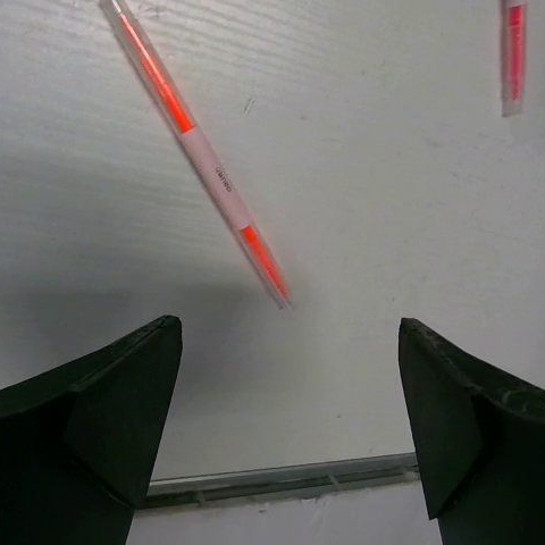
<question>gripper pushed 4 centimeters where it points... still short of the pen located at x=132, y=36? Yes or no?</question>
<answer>Yes.</answer>
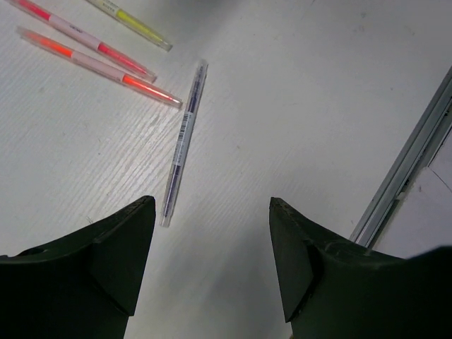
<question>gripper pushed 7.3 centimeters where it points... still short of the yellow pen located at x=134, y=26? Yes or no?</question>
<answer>Yes.</answer>
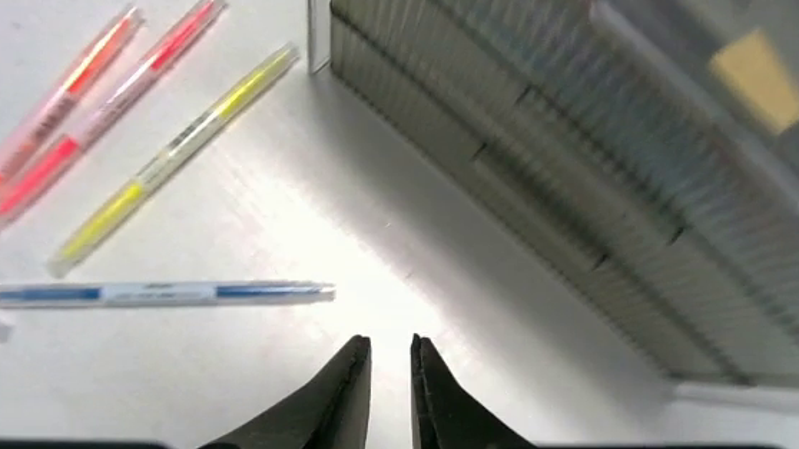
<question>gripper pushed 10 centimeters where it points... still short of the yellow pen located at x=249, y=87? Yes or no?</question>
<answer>Yes.</answer>
